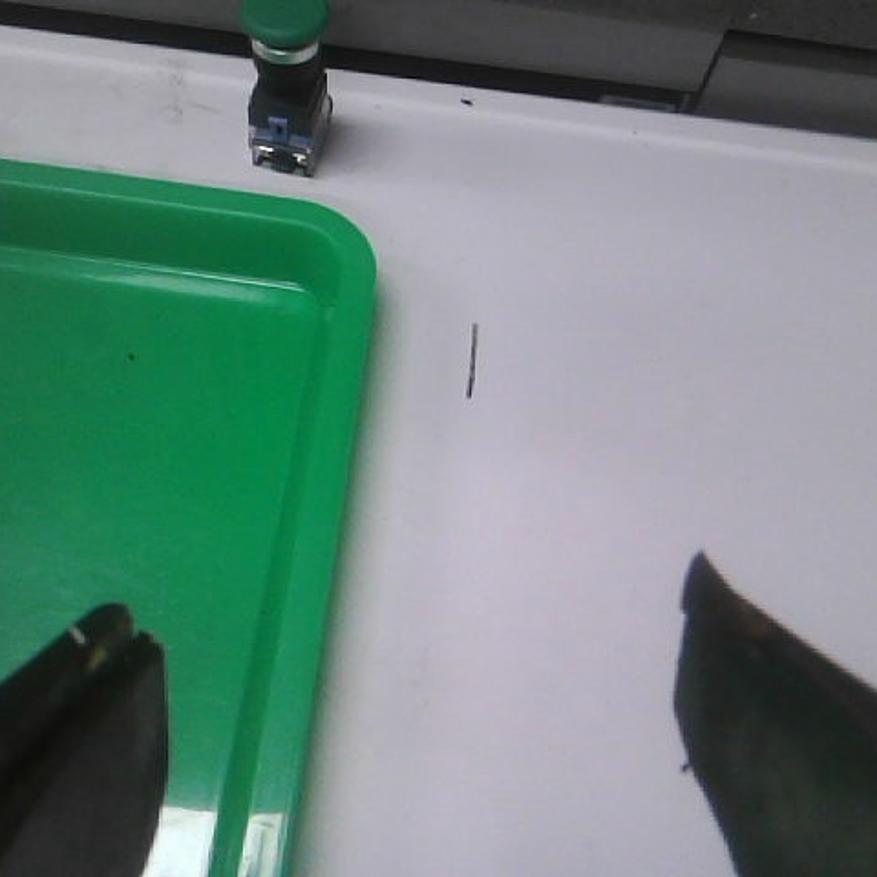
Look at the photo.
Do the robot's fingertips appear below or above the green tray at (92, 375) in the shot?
The robot's fingertips appear below the green tray at (92, 375) in the shot.
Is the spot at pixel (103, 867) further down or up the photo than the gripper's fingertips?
The spot at pixel (103, 867) is further down in the photo.
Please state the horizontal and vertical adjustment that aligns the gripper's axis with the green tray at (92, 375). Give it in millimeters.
Move the gripper 126 millimeters to the left and 39 millimeters down.
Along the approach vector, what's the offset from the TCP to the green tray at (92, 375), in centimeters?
About 24.3 centimeters along the axis.
